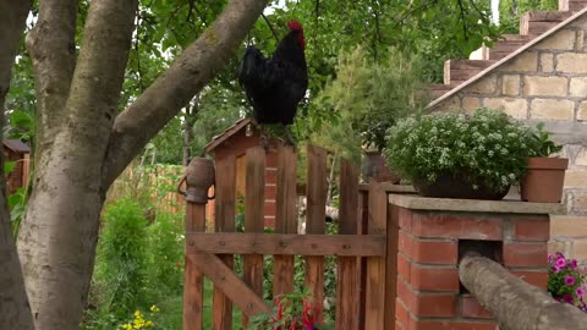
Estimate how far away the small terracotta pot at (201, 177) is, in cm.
300.2
